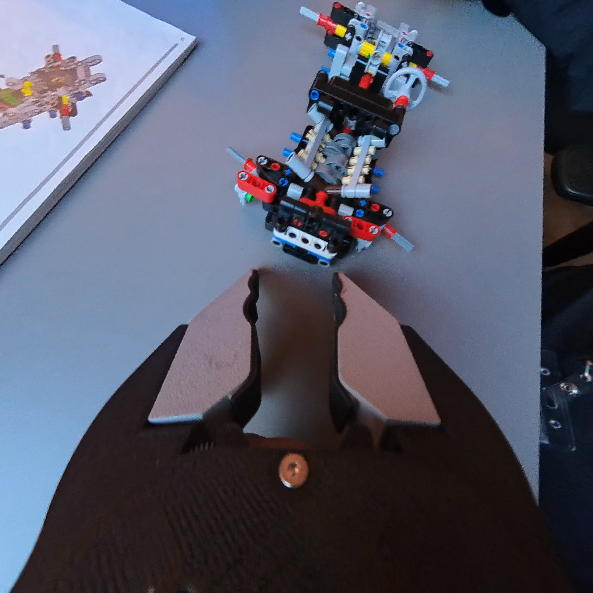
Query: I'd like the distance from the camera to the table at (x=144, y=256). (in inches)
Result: 5.8 in
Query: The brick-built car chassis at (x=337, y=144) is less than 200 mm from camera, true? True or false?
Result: True
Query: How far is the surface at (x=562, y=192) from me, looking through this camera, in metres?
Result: 0.279 m
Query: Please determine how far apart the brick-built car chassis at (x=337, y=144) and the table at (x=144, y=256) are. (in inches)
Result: 5.2 in
